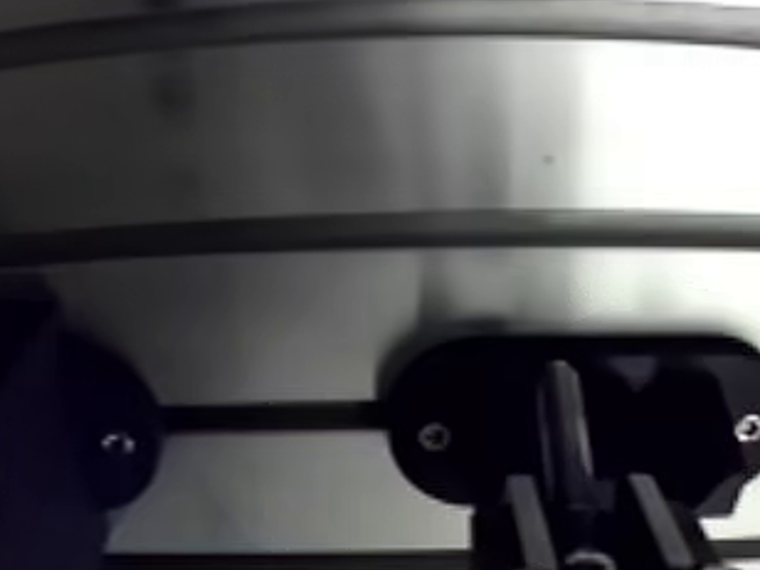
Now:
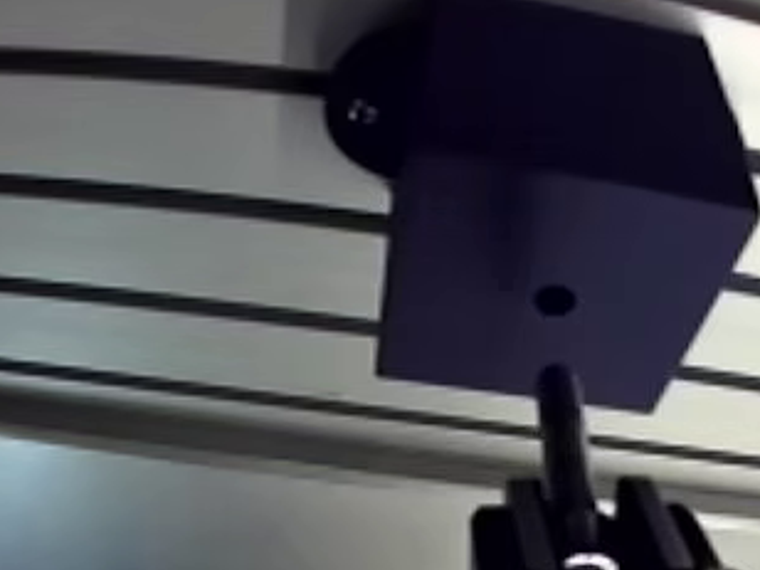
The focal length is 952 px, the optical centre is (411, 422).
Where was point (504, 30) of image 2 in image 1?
out of view
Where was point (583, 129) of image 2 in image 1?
out of view
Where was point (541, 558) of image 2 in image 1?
on the gripper
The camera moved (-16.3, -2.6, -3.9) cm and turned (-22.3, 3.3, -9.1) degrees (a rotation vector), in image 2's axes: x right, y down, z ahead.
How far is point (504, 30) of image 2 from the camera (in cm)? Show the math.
Same point in image 1: out of view, so can't triangulate
Depth by eye ≈ 21.2 cm
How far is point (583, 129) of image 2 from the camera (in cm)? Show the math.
Same point in image 1: out of view, so can't triangulate
Depth by eye ≈ 19.3 cm
